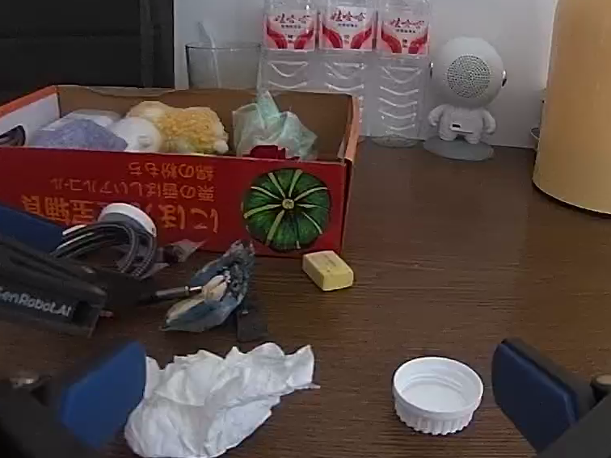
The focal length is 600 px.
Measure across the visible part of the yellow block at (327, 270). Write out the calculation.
Physical size ~ 3.3 cm
Endpoints: (310, 253), (345, 288)
Size in pixels = sqrt((345 - 310)**2 + (288 - 253)**2) = 49 px
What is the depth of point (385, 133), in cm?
68.1
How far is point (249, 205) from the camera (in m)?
0.394
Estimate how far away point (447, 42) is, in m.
0.643
